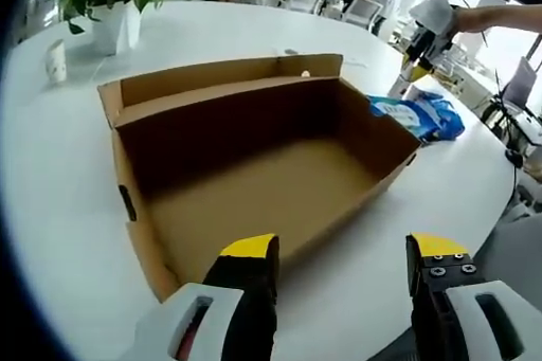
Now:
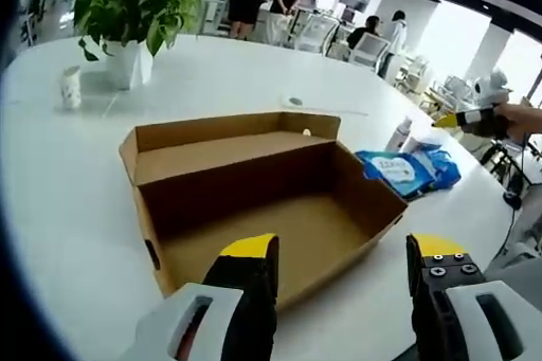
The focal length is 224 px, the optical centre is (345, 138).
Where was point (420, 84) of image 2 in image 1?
hidden
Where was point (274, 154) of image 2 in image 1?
[272, 86]
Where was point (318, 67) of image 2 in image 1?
[310, 24]
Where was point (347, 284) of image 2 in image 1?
[359, 234]
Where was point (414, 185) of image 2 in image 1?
[420, 132]
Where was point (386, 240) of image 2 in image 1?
[396, 187]
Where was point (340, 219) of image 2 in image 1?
[345, 163]
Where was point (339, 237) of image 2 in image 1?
[346, 182]
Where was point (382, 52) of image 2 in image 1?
[375, 15]
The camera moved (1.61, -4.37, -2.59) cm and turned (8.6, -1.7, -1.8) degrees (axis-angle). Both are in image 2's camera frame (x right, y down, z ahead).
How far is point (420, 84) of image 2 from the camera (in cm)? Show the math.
Match in image 1: hidden, so can't triangulate
Estimated depth: about 459.9 cm
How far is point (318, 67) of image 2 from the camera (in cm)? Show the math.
Match in image 1: (310, 24)
Lens distortion: too large to triangulate
Estimated depth: about 97.8 cm
